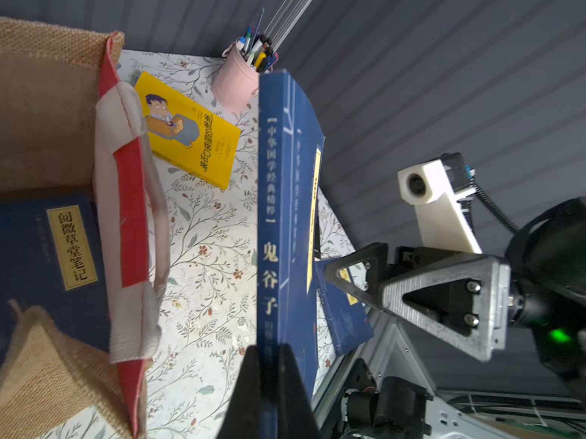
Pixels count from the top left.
With scissors working down from the picture's top, which of the navy book at (21, 251) or the yellow book at (194, 139) do they reach first? The yellow book.
If I put my fingers on the right side of the navy book at (21, 251), from the camera's view, are they between the navy book at (21, 251) and the yellow book at (194, 139)? Yes.
Sliding a ruler held flat across the picture from its bottom edge upward, which of the yellow book at (194, 139) or the navy book at (21, 251) does the ruler reach first? The navy book.
If this photo were turned upside down, would the navy book at (21, 251) show up to the right or left of the yellow book at (194, 139)? Right.
